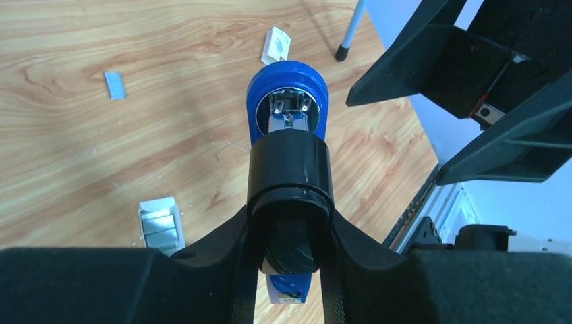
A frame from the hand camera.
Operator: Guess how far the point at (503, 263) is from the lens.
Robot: 3.4 centimetres
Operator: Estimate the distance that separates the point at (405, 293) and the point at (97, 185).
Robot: 27.2 centimetres
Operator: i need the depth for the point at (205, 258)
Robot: 7.1 centimetres
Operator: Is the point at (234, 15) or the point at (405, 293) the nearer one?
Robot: The point at (405, 293)
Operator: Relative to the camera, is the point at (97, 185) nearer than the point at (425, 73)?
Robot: No
